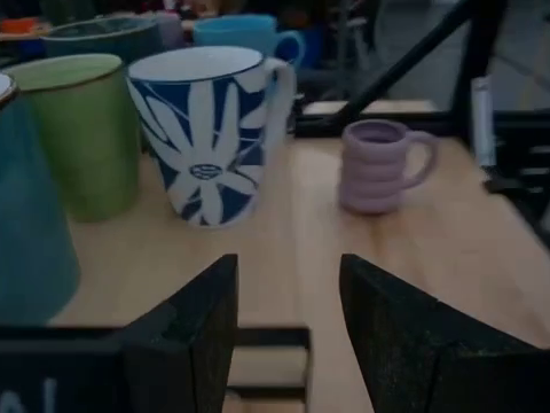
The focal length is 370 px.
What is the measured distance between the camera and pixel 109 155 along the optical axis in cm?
24.7

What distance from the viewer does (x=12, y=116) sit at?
0.519 feet

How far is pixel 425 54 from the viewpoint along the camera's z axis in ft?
2.023

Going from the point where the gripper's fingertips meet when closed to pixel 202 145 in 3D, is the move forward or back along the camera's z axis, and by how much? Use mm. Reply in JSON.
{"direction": "forward", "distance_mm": 112}

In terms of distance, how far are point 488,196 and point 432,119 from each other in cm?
23.3

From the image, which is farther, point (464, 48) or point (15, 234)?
point (464, 48)

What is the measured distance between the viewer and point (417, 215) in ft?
1.681

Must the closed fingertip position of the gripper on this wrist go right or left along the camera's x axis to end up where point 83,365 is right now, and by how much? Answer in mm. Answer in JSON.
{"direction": "left", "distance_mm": 24}

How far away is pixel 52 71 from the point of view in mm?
270

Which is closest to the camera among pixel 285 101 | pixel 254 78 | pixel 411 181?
pixel 254 78

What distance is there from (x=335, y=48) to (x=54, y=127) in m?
2.921

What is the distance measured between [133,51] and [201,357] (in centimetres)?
30.2

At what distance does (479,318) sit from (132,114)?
0.370m

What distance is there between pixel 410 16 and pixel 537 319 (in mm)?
5081

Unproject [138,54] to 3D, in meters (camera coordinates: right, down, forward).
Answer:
(-0.114, -0.127, 0.305)

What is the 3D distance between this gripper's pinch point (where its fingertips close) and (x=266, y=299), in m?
0.107

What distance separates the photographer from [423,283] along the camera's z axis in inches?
16.22

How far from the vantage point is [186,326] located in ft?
0.209

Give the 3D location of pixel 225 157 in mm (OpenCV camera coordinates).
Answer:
(-31, -30, 229)

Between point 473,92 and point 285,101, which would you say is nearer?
point 285,101

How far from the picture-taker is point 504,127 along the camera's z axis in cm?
67.8

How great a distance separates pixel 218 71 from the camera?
0.787 ft

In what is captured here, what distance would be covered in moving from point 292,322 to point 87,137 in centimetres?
17.0

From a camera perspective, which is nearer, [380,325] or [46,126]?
[380,325]

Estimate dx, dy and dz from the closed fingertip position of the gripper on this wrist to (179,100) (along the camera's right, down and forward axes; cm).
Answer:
(-6.0, -7.9, 9.6)

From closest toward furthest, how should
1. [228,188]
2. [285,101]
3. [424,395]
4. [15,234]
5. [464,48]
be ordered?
[424,395], [15,234], [228,188], [285,101], [464,48]

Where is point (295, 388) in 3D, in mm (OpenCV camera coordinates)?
(9, 84, 170)
